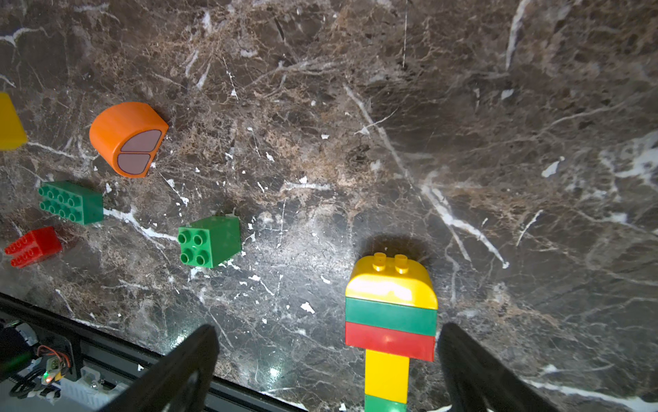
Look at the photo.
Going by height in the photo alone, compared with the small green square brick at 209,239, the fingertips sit lower.
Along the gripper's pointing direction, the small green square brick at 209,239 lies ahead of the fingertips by 3.7 inches.
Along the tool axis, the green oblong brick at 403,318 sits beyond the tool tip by 2.0 inches.
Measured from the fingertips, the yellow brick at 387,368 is 4.3 inches away.
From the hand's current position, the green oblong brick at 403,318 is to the right.
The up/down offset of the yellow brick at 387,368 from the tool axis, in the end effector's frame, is 3.6 inches down.
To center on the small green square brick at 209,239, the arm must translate left.
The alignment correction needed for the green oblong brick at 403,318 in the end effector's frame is 2.0 inches to the right and 2.0 inches down.
